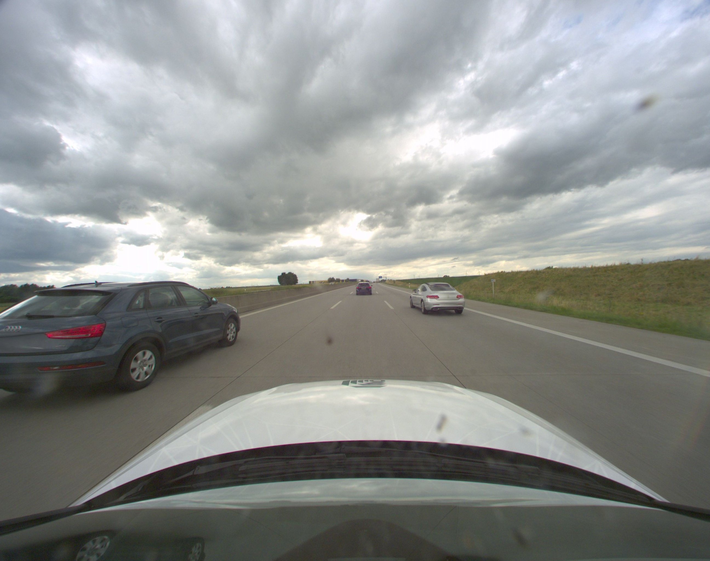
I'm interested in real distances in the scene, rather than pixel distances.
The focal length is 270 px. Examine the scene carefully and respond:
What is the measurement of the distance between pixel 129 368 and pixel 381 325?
6546mm

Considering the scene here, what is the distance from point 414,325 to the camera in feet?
29.5

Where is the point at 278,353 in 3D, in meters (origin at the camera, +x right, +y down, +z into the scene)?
(-1.74, 1.58, 5.70)

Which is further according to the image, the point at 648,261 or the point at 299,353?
the point at 648,261

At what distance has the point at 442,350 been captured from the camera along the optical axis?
5752 mm

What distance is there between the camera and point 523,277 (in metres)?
49.2

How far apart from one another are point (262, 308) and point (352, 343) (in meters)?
10.6

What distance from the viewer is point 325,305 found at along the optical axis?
58.1 feet

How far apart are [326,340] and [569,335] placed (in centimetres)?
638

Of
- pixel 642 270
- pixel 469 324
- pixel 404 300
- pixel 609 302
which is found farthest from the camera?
pixel 642 270

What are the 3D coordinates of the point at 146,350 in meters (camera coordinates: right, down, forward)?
(-3.15, 1.04, 3.92)

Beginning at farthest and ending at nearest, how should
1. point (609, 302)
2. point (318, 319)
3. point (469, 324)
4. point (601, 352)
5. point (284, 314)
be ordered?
point (609, 302), point (284, 314), point (318, 319), point (469, 324), point (601, 352)

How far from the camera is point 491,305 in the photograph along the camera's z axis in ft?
51.5

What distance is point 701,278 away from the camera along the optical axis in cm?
2320

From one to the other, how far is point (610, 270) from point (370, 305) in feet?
116

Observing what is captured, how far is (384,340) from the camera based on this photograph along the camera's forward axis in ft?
22.2

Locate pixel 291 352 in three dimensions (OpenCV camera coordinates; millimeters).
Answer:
(-1471, 1563, 5739)

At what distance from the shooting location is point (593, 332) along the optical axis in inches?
291

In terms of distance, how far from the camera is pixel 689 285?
2286 cm

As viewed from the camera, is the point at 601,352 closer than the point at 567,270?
Yes

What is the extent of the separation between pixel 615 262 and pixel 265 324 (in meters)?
46.2

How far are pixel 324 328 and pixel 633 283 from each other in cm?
3524
